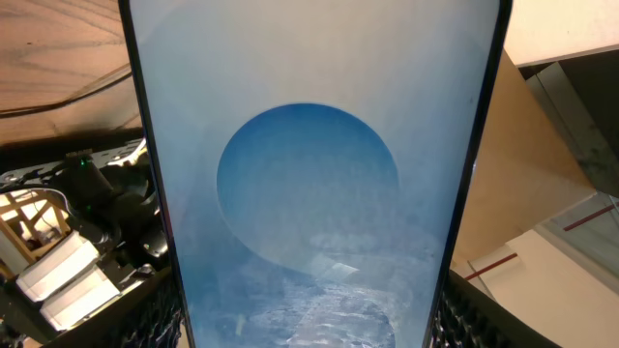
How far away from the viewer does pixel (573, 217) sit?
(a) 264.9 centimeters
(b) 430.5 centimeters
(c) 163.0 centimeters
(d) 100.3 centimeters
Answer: a
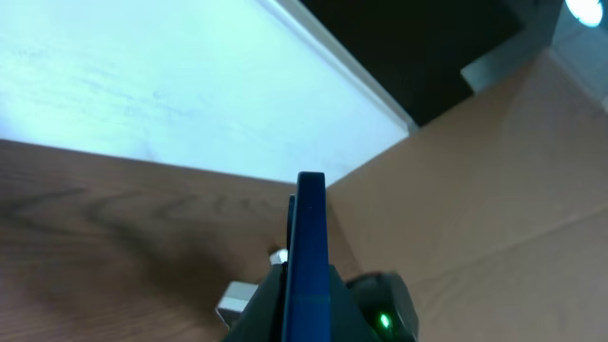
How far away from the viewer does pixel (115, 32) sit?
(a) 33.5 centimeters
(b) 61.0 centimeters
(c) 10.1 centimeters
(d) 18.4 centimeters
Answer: a
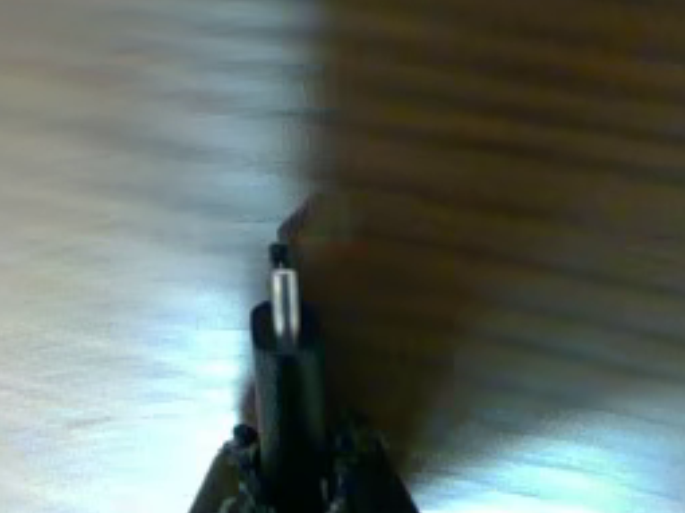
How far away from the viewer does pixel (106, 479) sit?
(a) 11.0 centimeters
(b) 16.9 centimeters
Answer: a
